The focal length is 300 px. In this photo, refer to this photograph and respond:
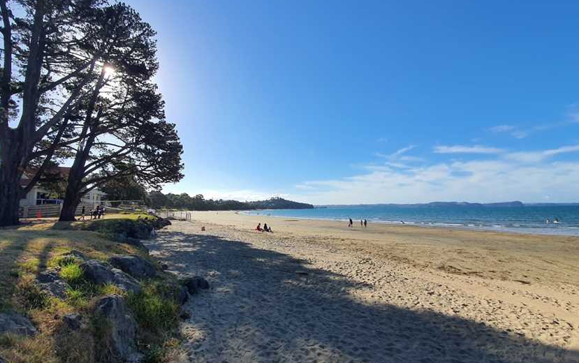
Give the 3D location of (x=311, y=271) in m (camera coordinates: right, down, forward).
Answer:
(0.79, 3.31, 11.07)

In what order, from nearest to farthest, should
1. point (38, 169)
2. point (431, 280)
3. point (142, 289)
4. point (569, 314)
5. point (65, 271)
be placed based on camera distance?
point (65, 271)
point (142, 289)
point (569, 314)
point (431, 280)
point (38, 169)

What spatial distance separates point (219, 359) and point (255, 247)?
41.3 ft

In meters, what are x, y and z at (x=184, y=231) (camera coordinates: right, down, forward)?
(-8.73, 4.17, 24.83)

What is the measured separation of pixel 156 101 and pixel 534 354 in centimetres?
2164

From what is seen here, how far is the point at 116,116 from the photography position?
65.9 feet

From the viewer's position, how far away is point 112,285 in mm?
5244

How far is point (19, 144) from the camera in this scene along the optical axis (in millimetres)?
15771

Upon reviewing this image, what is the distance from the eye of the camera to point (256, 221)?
193 ft

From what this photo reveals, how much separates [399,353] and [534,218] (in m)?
81.6

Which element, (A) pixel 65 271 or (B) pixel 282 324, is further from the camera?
(B) pixel 282 324

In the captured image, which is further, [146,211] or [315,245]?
[146,211]

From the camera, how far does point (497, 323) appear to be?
22.6ft

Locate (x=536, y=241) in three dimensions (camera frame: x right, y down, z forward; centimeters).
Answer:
(2132, 517, 2622)

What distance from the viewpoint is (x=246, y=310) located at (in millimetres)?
6784

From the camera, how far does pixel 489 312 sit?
763 centimetres

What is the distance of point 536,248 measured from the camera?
22.1m

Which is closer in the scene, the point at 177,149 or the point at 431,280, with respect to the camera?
the point at 431,280

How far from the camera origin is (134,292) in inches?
218

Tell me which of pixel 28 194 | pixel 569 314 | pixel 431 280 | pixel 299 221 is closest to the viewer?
pixel 569 314

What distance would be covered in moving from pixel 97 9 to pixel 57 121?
261 inches

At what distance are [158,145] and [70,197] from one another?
21.8 ft

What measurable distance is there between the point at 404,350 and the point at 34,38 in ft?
70.2
